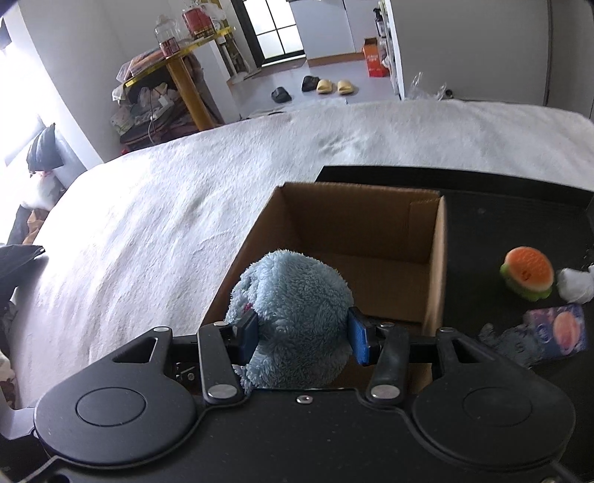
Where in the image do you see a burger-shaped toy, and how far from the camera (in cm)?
(526, 273), 19.9 cm

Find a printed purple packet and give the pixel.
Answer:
(560, 330)

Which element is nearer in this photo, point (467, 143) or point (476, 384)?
point (476, 384)

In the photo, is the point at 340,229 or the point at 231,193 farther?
the point at 231,193

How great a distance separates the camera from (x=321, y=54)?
216.6 centimetres

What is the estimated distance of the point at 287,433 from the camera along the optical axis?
0.045 metres

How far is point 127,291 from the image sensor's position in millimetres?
381

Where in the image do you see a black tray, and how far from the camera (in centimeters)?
(482,230), 27.3 centimeters

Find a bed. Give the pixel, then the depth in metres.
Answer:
[148, 207], 0.530 metres

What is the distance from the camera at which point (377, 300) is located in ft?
0.830

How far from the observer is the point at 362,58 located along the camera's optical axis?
2.051 metres

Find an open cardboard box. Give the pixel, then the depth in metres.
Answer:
(371, 222), 0.250 metres

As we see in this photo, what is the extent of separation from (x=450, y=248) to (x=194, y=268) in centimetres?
32.9

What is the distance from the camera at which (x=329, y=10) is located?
176.0cm

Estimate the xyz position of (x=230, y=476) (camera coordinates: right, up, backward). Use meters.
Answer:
(-0.012, -0.039, -0.033)

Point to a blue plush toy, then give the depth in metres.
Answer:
(293, 297), 0.124 metres

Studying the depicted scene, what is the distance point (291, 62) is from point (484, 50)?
84.75 inches

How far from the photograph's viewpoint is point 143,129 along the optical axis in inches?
46.37

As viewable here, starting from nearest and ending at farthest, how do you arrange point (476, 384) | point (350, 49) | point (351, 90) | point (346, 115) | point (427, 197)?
point (476, 384) → point (427, 197) → point (346, 115) → point (351, 90) → point (350, 49)

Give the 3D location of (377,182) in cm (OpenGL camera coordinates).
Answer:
(9.8, 8.4, -35.9)

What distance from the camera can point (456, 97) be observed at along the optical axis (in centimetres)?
118.1

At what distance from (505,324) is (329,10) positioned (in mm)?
2621

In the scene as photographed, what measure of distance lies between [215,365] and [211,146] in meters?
0.636
